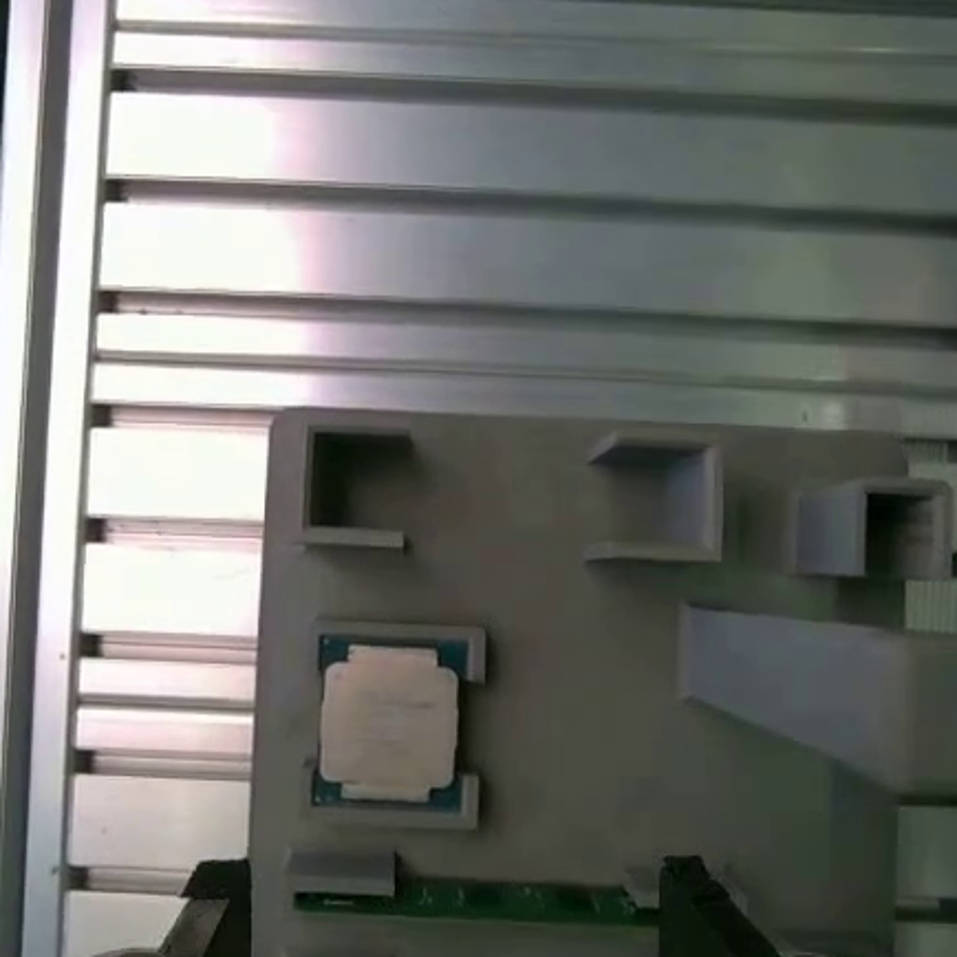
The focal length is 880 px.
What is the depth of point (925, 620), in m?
0.30
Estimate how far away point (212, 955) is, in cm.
11.6
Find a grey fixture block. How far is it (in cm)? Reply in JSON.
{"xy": [927, 715], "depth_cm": 15.4}
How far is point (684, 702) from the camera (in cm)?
29.3
